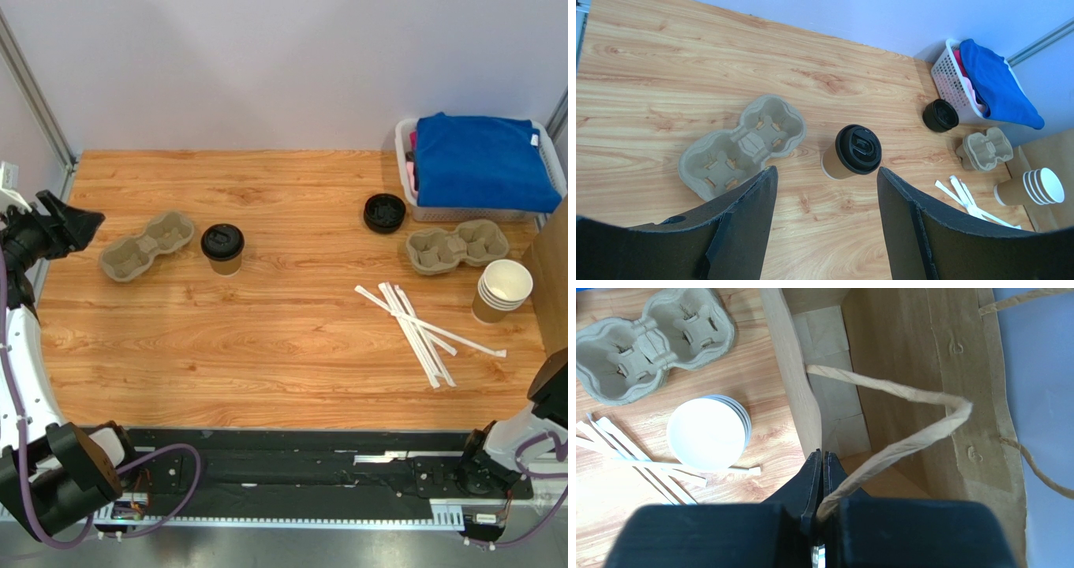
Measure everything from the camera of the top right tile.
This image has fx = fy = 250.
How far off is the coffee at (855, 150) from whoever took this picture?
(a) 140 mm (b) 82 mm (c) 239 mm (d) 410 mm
d
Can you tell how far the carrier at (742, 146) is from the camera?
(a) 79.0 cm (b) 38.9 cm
b
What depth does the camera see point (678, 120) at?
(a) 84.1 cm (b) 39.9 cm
b
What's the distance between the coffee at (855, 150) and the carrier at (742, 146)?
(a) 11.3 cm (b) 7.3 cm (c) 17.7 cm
c
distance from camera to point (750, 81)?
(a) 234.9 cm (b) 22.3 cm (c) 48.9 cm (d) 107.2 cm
c
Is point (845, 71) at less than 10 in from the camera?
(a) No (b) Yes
a
